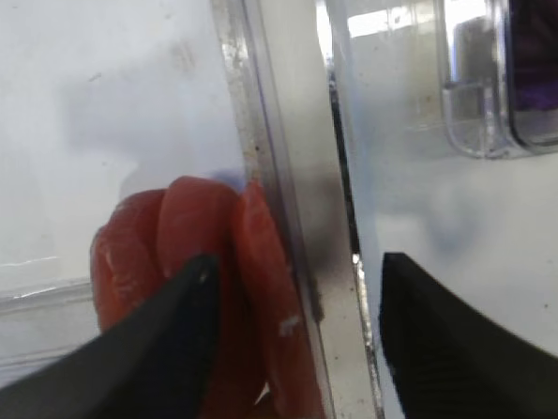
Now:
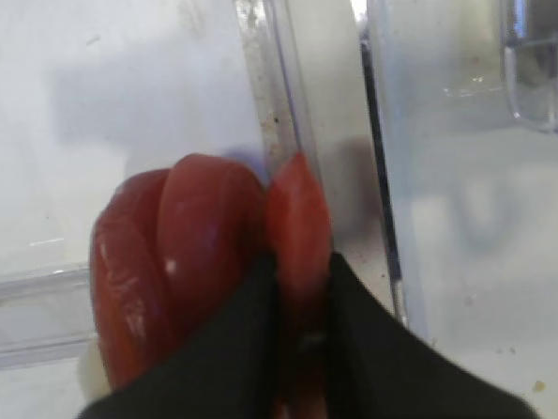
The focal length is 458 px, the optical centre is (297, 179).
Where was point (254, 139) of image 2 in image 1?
[237, 165]
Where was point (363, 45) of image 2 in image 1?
[330, 85]
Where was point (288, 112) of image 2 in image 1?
[267, 141]
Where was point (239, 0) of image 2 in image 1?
[226, 45]
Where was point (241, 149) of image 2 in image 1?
[225, 174]
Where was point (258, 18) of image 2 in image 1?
[242, 60]
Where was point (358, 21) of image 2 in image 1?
[326, 65]
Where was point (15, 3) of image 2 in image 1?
[24, 43]
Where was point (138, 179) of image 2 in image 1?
[137, 197]
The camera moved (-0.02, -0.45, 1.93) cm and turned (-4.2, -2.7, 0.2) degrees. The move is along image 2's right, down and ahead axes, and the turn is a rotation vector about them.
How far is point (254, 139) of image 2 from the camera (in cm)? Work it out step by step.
In image 1: (237, 165)
Lens distortion: small
Without the rotation = (237, 165) rotated by (4.2, 2.7, -0.2) degrees = (258, 132)
Shift in y = 132 - 139 = -7 px, too small to triangulate
Estimated depth ~ 15.3 cm
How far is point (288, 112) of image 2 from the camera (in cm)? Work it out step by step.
In image 1: (267, 141)
Lens distortion: small
Without the rotation = (267, 141) rotated by (4.2, 2.7, -0.2) degrees = (288, 107)
Shift in y = 107 - 112 = -5 px, too small to triangulate
Estimated depth ~ 15.0 cm
